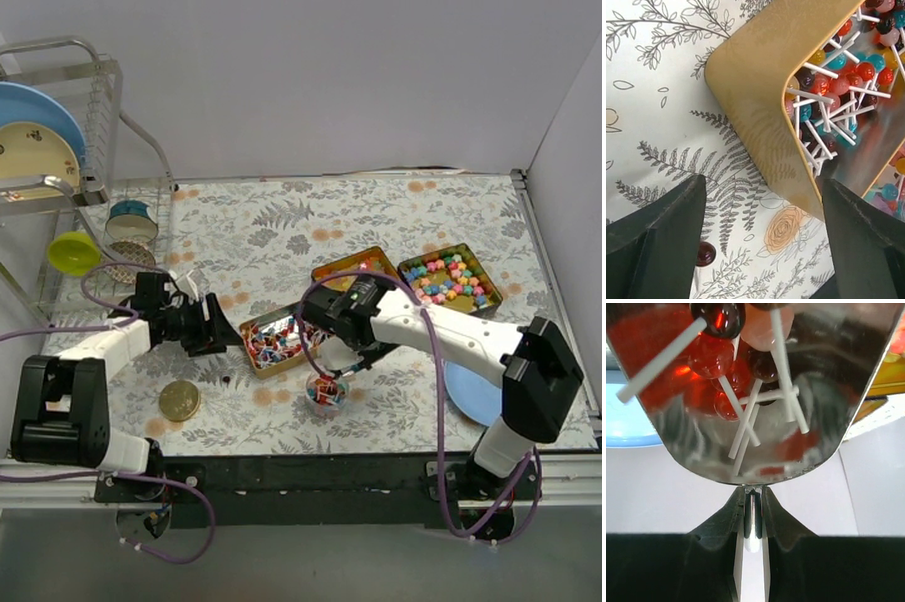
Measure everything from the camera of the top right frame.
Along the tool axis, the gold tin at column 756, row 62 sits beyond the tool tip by 1.3 in.
